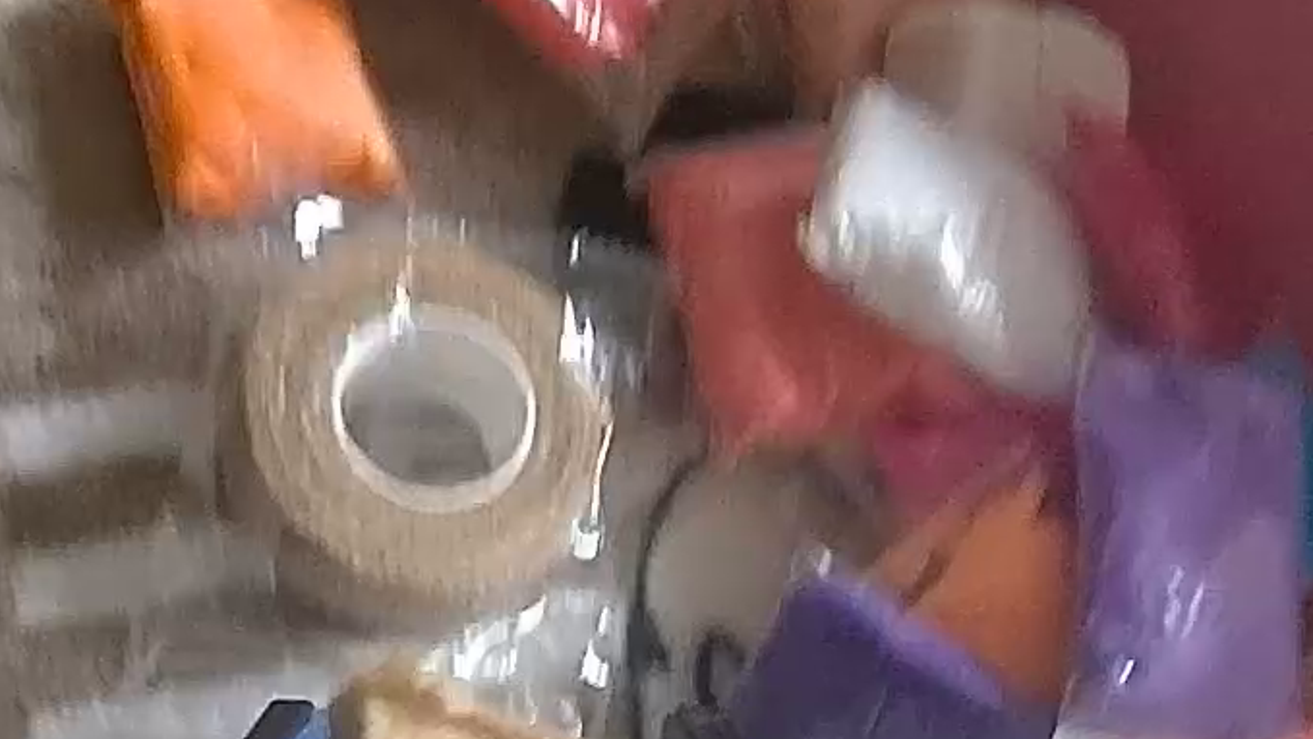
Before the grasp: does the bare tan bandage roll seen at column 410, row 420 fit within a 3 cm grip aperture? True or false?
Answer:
false
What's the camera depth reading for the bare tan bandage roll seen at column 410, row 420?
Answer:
~19.7 cm
